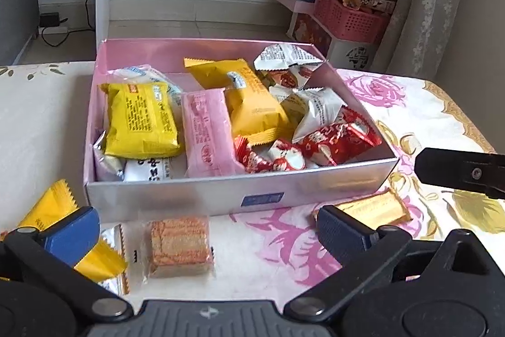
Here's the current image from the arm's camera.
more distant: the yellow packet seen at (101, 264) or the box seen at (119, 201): box
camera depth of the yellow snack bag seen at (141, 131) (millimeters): 252
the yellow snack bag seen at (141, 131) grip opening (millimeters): 53
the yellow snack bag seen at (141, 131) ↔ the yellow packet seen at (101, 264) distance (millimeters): 111
